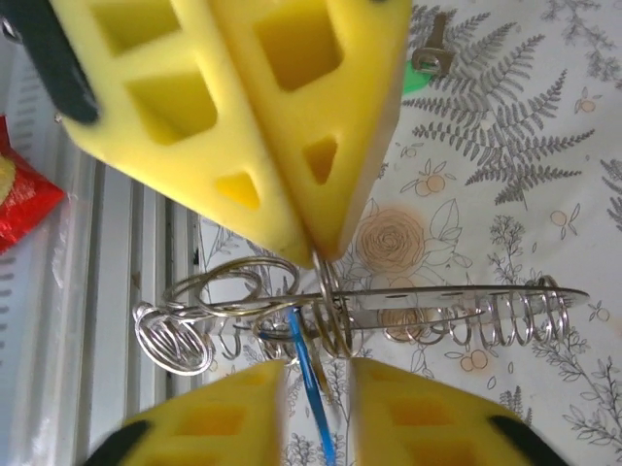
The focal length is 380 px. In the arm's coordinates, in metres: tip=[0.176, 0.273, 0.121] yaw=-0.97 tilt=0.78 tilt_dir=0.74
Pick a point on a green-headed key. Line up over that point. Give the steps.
Green-headed key: at (420, 70)
Spot straight below the gripper: (345, 369)
Gap right in the picture ≈ 0.056 m
Gap up in the picture ≈ 0.180 m
Picture right, in the arm's axes = (cos(yaw), sin(yaw)) = (cos(-0.97), sin(-0.97)) = (0.565, -0.825)
Picture up, in the arm's axes = (-sin(yaw), cos(yaw)) = (0.825, 0.565)
Move = gap right × picture right + gap up × picture up = 0.056 × (0.565, -0.825) + 0.180 × (0.825, 0.565) = (0.180, 0.055) m
Goal = tip + move = (0.176, 0.273) + (0.180, 0.055) = (0.356, 0.328) m
Distance to move = √(0.180² + 0.055²) = 0.188 m
Lined up before the move (within 0.02 m)? 0.188 ≥ 0.02, so no
